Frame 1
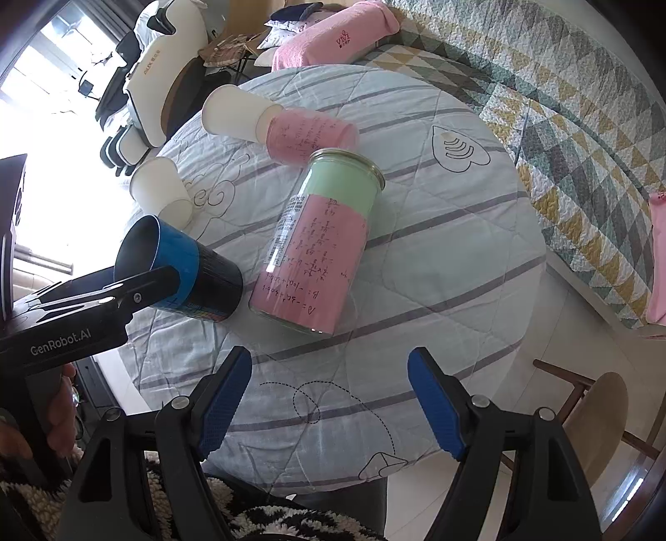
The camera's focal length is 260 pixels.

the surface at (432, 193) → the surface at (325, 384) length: 7.7 inches.
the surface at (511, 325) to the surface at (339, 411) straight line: 6.6 inches.
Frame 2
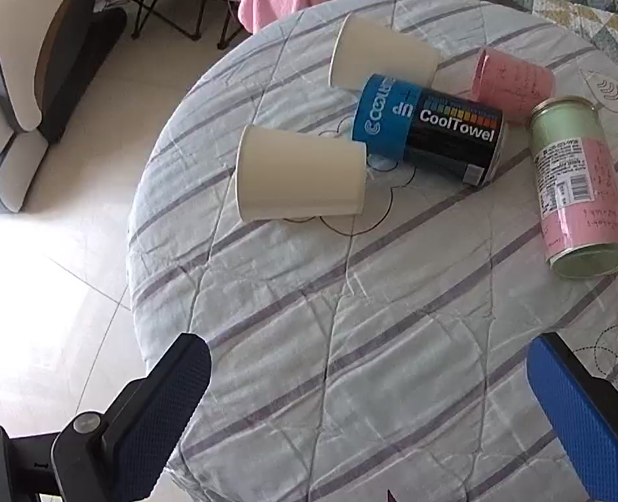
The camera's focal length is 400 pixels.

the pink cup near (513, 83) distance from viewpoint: 10.9 inches.
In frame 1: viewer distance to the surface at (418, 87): 9.5 inches.
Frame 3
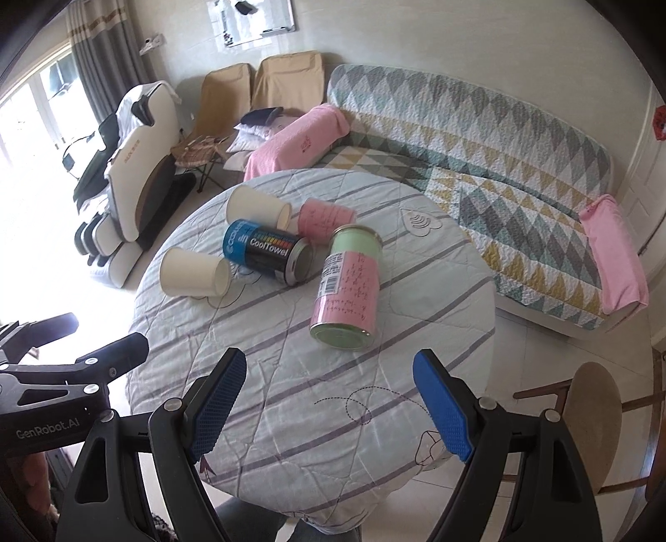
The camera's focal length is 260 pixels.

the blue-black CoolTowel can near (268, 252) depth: 11.9 inches.
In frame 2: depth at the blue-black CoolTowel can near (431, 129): 10.6 inches.
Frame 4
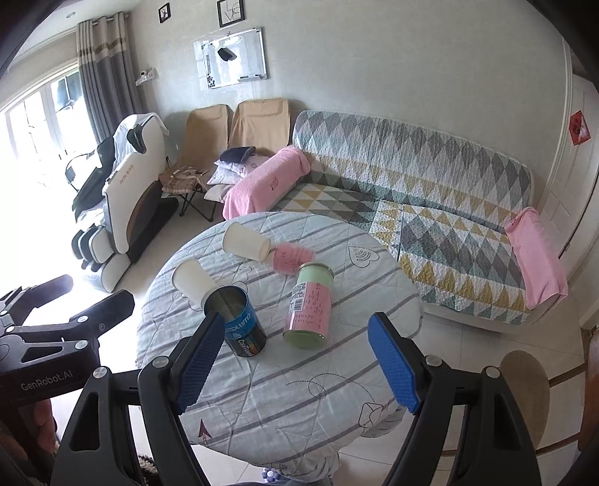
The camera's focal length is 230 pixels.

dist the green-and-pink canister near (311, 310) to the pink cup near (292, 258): 4.8 inches.
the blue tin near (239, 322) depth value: 11.2 inches.
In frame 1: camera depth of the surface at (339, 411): 7.8 inches.
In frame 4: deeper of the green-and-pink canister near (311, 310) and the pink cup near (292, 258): The pink cup.
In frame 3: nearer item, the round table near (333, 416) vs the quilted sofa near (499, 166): The round table.
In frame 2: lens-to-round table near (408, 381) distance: 10.1 inches.
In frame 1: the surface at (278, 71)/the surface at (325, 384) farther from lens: The surface at (278, 71).
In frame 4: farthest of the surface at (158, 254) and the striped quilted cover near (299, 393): The surface at (158, 254).
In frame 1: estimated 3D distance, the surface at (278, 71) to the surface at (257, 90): 2.2 inches.
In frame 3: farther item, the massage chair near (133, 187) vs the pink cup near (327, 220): The massage chair.
